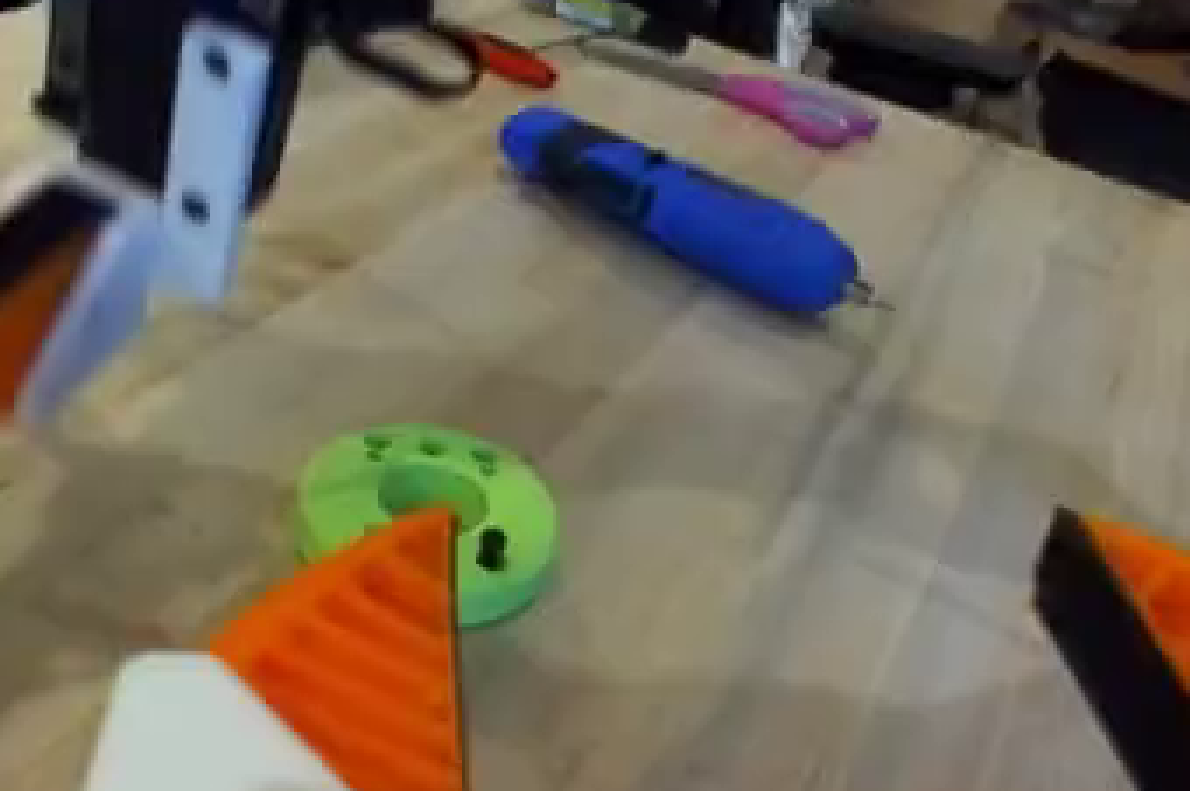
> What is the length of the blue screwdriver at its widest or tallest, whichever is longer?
21.7 centimeters
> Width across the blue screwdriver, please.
4.4 centimeters
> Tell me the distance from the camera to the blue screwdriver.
61.0 centimeters
